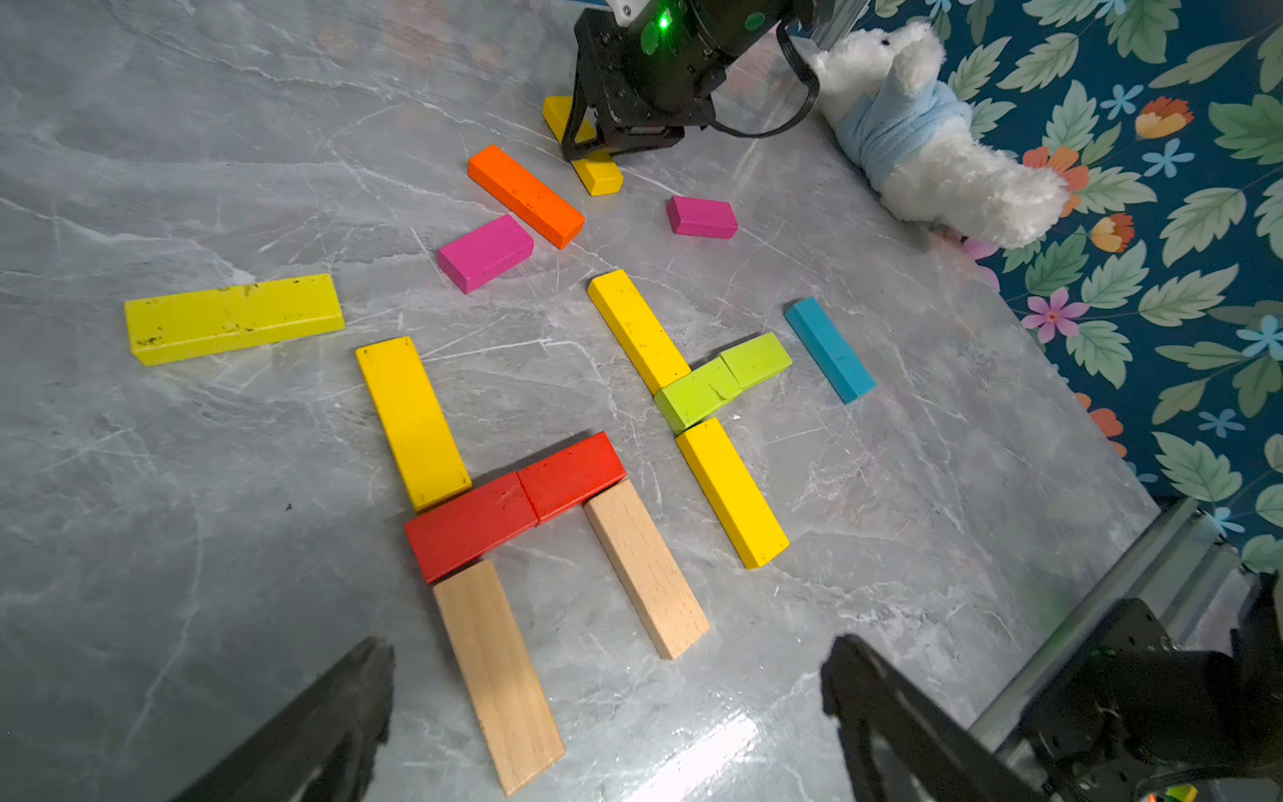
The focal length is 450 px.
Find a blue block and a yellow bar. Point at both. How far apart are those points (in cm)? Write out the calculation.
Blue block: at (828, 349), depth ≈ 37.6 cm
Yellow bar: at (412, 422), depth ≈ 23.9 cm
Difference in the image plane ≈ 29.0 cm
Depth difference = 37.6 - 23.9 = 13.7 cm
Total distance = √(difference in the image plane² + depth difference²) = √(29.0² + 13.7²) = 32.1 cm
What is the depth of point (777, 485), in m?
0.319
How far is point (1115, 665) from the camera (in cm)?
32.1
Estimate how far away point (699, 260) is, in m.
0.388
